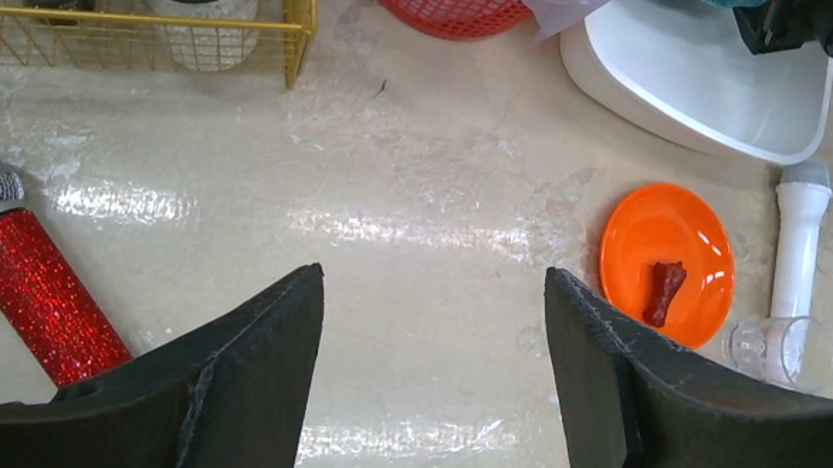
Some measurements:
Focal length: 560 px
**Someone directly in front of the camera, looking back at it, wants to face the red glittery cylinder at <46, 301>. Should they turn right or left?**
right

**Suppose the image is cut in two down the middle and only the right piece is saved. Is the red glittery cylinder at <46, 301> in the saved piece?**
no

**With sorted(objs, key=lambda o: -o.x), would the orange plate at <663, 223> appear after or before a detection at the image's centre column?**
before

